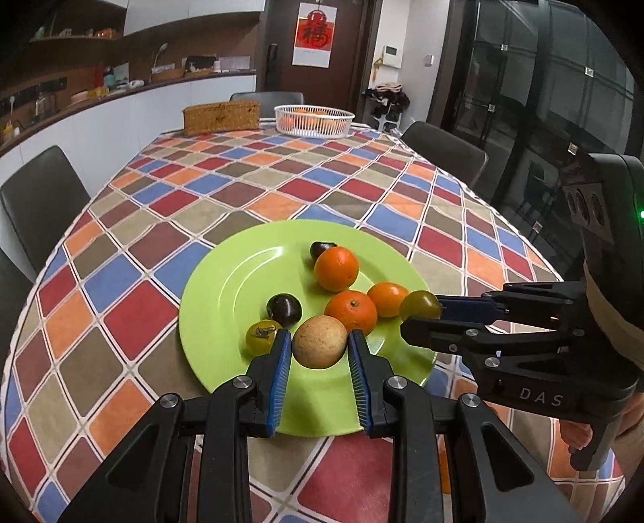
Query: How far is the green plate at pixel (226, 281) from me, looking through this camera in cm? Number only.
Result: 20.9
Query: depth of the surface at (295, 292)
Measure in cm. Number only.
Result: 22.1
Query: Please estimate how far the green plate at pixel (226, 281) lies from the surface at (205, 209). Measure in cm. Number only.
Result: 16.4
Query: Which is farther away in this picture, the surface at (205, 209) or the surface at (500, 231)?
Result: surface at (500, 231)
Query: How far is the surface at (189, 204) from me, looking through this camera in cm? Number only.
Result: 32.2
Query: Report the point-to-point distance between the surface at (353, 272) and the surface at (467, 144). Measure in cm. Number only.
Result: 64.0
